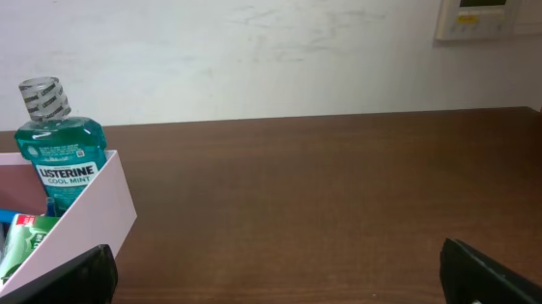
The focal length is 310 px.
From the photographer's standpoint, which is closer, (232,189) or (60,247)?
(60,247)

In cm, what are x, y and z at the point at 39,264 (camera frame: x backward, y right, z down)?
(-21.4, -16.1, 7.8)

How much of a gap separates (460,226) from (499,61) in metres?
0.424

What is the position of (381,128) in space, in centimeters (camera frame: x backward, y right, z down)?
(-58.1, 20.3, -4.3)

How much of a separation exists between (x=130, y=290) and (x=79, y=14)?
47.5 cm

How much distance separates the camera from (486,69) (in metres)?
0.610

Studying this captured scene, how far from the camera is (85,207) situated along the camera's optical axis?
27.2 cm

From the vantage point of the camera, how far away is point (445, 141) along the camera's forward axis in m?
0.533

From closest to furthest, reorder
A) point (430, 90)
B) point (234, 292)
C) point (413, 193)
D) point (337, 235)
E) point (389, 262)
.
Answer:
point (234, 292) → point (389, 262) → point (337, 235) → point (413, 193) → point (430, 90)

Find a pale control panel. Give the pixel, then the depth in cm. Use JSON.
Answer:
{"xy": [491, 2], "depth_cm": 53.3}

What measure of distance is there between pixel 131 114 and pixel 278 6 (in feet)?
1.150

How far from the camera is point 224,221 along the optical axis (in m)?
0.372

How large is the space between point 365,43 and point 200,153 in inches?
14.13

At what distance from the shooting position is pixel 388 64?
0.596 meters

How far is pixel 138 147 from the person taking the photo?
0.541 m

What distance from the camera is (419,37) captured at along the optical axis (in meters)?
0.573

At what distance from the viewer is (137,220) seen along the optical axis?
14.76 inches

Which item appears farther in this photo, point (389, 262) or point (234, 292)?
point (389, 262)
